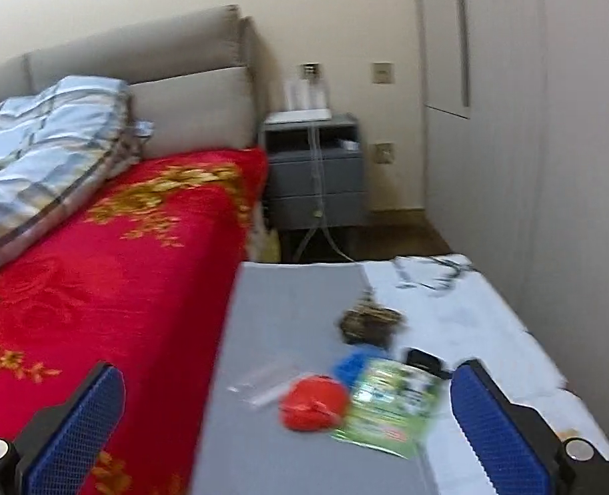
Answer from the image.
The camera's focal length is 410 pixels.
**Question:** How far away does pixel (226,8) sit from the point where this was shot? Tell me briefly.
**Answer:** Along the camera's viewing axis, pixel (226,8) is 125 cm out.

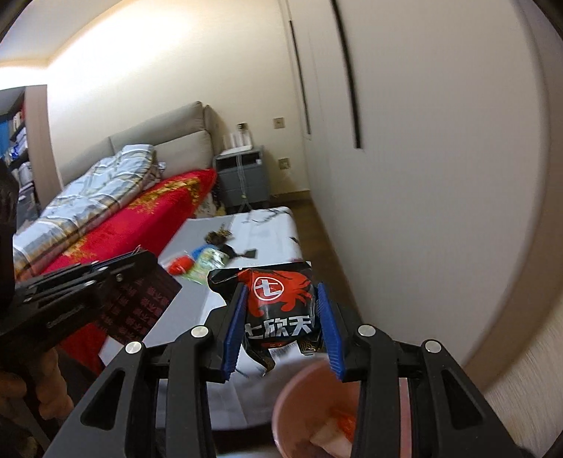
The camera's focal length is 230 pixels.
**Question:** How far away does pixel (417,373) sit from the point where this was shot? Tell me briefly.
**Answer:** Along the camera's viewing axis, pixel (417,373) is 6 cm out.

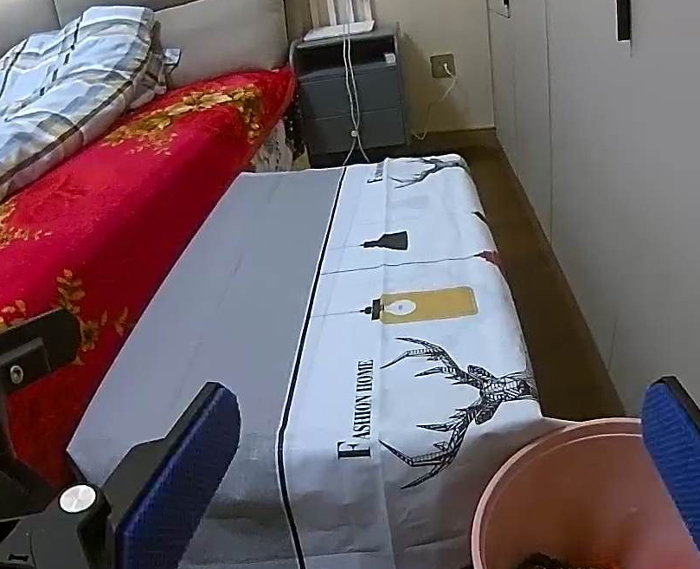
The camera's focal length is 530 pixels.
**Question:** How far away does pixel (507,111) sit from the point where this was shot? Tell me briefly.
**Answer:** Along the camera's viewing axis, pixel (507,111) is 155 cm out.

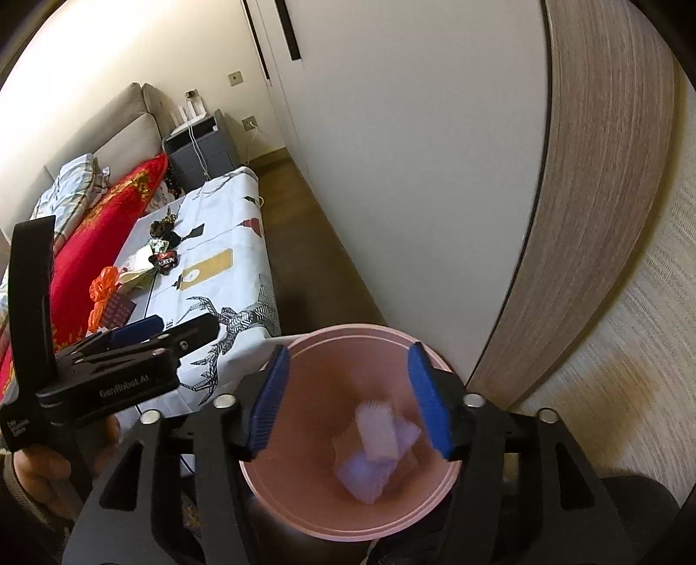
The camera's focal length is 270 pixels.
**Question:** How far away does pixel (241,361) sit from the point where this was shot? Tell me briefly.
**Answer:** Along the camera's viewing axis, pixel (241,361) is 29 cm out.

